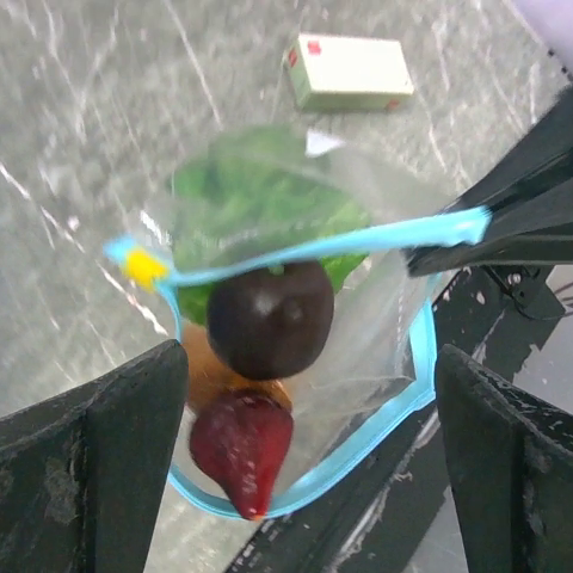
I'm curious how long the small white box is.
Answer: Roughly 0.118 metres.
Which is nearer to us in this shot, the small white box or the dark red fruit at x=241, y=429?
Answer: The dark red fruit sits closer.
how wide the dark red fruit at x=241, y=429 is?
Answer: Roughly 0.045 metres.
